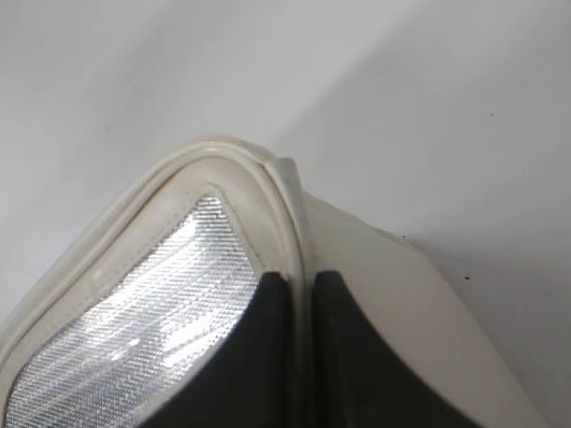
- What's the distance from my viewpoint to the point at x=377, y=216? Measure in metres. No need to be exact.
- 0.25 metres.
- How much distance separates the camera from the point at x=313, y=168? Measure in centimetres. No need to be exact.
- 28 centimetres.
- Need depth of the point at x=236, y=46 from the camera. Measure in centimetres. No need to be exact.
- 34 centimetres.
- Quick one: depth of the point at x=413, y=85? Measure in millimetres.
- 259 millimetres.
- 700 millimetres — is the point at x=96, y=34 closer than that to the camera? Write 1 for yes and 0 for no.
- 1
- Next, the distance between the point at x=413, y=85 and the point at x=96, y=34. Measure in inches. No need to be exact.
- 12 inches.
